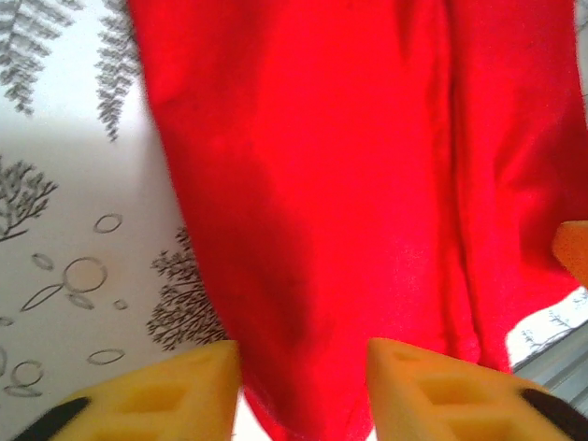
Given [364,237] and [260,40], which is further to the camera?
[364,237]

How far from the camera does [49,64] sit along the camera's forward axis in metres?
0.083

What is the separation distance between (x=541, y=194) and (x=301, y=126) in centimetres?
13.6

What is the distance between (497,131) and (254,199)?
0.402 ft

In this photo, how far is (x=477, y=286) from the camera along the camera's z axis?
0.505 ft

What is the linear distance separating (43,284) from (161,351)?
3.5cm

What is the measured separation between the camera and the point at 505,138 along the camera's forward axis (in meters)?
0.165

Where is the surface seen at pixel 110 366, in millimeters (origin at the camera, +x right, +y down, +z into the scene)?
(-48, 39, 95)

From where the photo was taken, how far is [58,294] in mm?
88

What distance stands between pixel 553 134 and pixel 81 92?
205mm

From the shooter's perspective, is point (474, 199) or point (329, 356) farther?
point (474, 199)

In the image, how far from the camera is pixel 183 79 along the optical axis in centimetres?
9.5

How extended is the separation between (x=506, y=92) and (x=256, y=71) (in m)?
0.123

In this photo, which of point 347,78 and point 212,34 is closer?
point 212,34

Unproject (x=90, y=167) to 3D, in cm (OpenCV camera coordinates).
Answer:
(-5.0, -1.3, 8.9)

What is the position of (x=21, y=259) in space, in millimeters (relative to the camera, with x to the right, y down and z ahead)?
(-63, 9, 83)

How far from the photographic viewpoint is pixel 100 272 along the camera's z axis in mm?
92

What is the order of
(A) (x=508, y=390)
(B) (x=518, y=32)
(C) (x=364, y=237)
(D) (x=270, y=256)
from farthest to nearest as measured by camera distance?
(B) (x=518, y=32) → (C) (x=364, y=237) → (D) (x=270, y=256) → (A) (x=508, y=390)

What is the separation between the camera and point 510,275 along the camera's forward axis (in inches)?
6.89

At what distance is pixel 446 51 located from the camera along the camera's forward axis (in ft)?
0.465

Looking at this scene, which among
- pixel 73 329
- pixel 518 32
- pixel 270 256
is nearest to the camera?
pixel 73 329

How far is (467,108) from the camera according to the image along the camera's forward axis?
0.147 m

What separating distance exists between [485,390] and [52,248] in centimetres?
9.7
